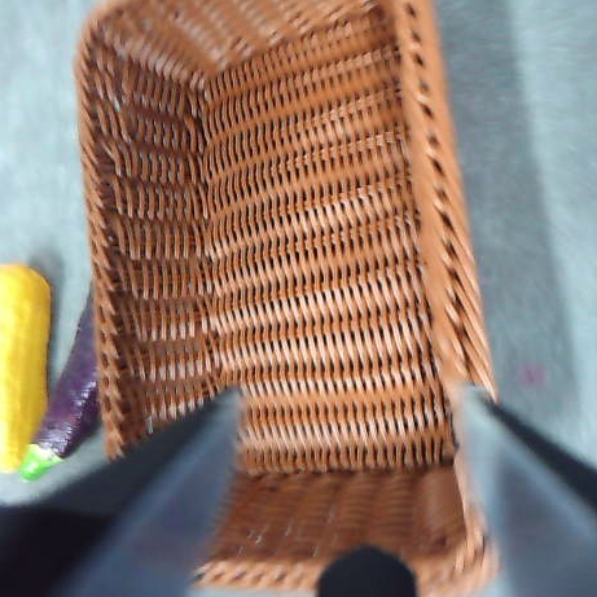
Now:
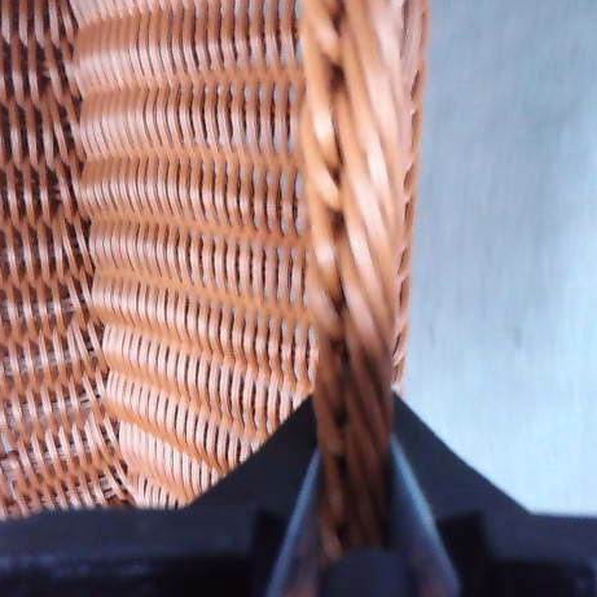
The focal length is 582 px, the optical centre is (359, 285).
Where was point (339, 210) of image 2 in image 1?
moved
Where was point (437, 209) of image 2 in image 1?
out of view
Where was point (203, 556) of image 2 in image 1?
on the gripper
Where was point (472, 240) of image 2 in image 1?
out of view
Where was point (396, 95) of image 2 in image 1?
moved
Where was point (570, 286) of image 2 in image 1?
out of view
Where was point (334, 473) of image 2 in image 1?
on the gripper
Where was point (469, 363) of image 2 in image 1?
out of view
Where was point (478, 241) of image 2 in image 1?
out of view
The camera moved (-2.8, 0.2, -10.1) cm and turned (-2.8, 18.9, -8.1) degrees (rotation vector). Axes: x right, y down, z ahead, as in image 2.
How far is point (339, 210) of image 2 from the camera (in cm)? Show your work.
Same point in image 1: it moved, so can't triangulate
Depth ≈ 9.4 cm
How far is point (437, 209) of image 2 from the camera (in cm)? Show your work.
Same point in image 1: out of view, so can't triangulate
Depth ≈ 37.9 cm
